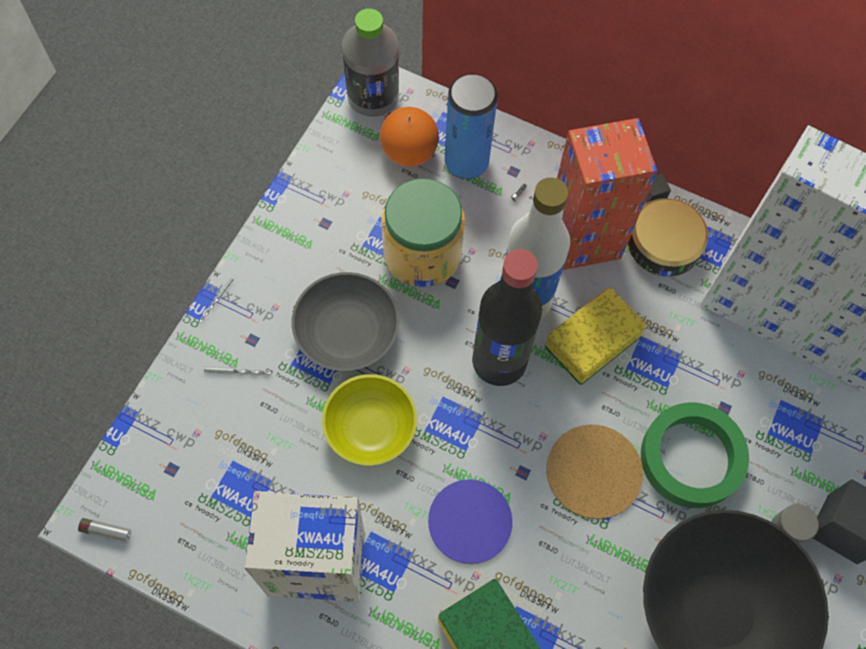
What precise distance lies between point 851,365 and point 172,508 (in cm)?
71.5

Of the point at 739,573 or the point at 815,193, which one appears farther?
the point at 739,573

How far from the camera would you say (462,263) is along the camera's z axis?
1.165 metres

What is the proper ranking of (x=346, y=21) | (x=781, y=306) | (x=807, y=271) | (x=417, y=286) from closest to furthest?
(x=807, y=271) → (x=781, y=306) → (x=417, y=286) → (x=346, y=21)

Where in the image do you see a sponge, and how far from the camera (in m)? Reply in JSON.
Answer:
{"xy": [594, 335], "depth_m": 1.094}

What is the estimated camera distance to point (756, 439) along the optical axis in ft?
3.576

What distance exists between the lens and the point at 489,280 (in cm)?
115.7

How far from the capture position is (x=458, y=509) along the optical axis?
105.0 cm

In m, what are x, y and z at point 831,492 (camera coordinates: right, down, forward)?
(0.406, 0.171, 1.056)

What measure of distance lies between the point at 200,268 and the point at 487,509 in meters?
1.200

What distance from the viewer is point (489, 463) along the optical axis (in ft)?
3.523

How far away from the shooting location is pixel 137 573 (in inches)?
40.26

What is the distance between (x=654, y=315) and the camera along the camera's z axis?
1.144 metres

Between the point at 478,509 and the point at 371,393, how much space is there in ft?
0.538

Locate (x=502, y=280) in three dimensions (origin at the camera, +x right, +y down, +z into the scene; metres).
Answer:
(0.062, -0.039, 0.927)

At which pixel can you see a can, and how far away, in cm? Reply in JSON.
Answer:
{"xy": [668, 237], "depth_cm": 114.3}

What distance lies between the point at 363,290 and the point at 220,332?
0.161m

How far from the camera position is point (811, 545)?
3.434 feet

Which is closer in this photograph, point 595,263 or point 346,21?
point 595,263
